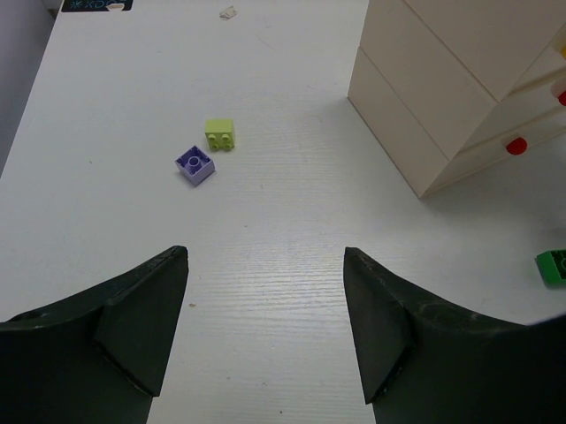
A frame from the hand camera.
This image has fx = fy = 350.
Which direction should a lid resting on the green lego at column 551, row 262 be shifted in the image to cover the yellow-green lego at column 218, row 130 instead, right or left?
left

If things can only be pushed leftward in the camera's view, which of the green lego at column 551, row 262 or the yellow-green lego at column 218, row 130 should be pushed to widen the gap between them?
the yellow-green lego

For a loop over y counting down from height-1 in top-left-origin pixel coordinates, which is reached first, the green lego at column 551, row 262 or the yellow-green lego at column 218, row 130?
the green lego

